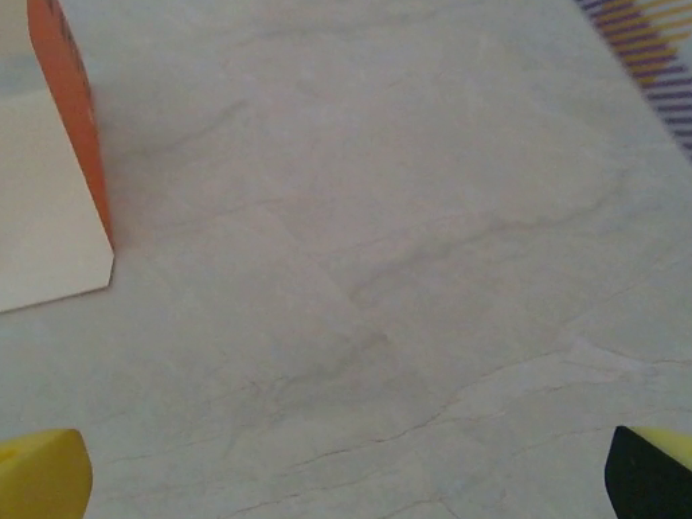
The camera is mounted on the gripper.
Could you check if the spot at pixel (505, 330) is closer to the camera than 100 millimetres?
Answer:
No.
What is the distance between the camera and the spot at pixel (453, 112)? A rough figure will do.
Answer:
Its depth is about 298 millimetres.
At what distance from the camera does the spot at pixel (434, 145) appear? A rough figure will do.
Answer:
Around 283 millimetres.
What distance separates the spot at pixel (305, 15) from the camera? A rough figure will do.
Answer:
Approximately 330 millimetres.
is the spot at pixel (269, 65) more distant from the lens than the spot at pixel (70, 74)
Answer:
Yes.
What's the camera depth reading for the spot at pixel (372, 225)? A rough figure will do.
Answer:
Roughly 251 millimetres.
